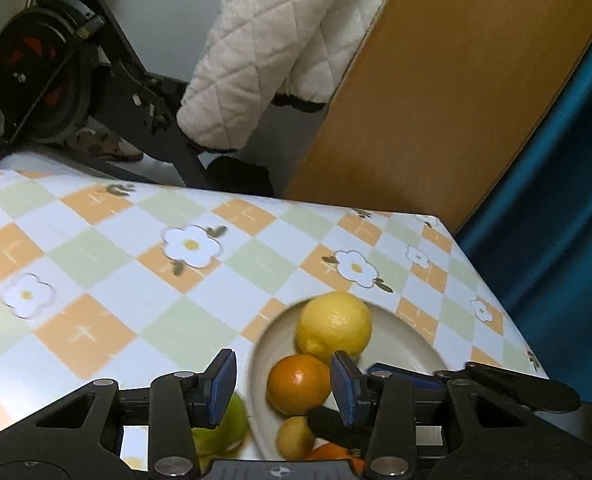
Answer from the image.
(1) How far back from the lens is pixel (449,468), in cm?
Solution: 5.4cm, roughly.
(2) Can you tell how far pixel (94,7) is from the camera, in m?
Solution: The depth is 0.739m.
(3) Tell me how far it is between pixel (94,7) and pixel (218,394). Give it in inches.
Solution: Around 42.2in.
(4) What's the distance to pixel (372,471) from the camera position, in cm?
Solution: It's about 5.7cm away.
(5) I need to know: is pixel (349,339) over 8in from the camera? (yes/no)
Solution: Yes.
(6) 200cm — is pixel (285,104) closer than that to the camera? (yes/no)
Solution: Yes.
